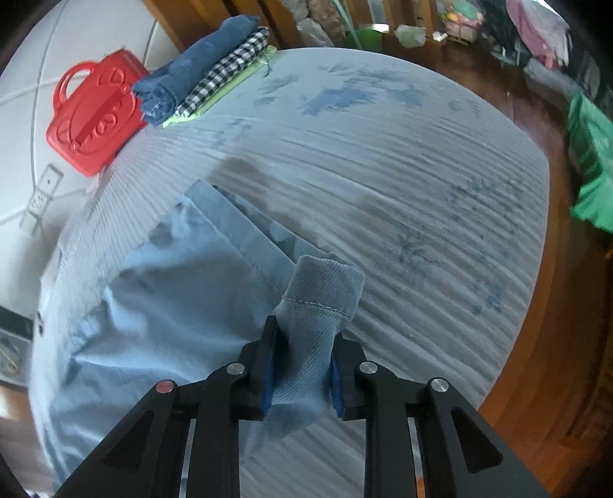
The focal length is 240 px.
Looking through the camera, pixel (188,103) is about 26.0 cm away.
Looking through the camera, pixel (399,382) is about 6.7 cm away.
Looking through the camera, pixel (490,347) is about 9.2 cm away.
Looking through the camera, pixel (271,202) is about 17.3 cm away.
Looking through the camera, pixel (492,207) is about 11.9 cm away.
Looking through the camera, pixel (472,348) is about 9.7 cm away.
